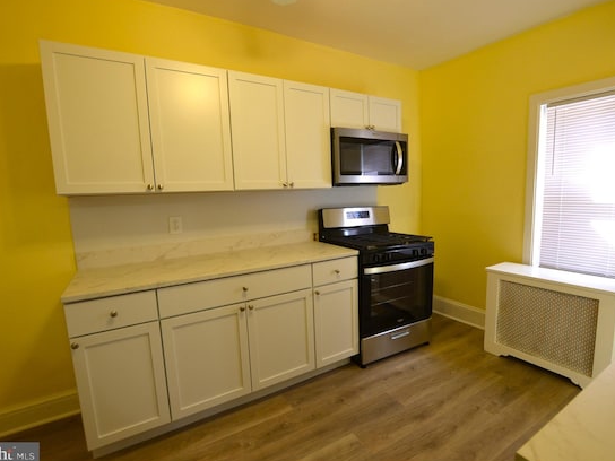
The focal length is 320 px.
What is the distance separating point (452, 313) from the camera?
326 centimetres

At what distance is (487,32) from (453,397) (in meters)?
2.76

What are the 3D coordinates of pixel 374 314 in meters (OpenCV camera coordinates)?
(0.53, 0.65, 2.43)

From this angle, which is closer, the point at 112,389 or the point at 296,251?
the point at 112,389

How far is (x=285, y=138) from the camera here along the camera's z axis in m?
2.29

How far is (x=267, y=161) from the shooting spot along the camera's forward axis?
2.24 m

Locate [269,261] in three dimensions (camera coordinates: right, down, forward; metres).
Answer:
(-0.24, 0.20, 2.08)

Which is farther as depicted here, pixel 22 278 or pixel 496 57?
pixel 496 57

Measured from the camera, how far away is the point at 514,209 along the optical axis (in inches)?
104

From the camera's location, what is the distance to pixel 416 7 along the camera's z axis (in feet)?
6.93

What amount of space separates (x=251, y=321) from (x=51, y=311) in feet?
4.00

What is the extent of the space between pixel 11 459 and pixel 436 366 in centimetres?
260

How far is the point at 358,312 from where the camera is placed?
2.38 metres

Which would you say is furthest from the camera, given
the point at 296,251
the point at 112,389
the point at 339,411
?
the point at 296,251

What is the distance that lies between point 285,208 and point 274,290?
0.84 metres

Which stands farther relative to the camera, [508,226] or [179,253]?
[508,226]

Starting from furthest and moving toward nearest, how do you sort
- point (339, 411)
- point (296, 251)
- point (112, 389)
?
point (296, 251) → point (339, 411) → point (112, 389)

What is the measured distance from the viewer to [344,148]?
2487 mm

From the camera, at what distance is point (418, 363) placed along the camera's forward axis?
2.46 metres

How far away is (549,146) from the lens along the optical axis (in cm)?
242

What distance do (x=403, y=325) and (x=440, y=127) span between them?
80.8 inches

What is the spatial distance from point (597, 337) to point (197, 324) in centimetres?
247

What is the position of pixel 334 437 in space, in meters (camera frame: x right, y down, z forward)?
(0.15, 1.16, 1.78)
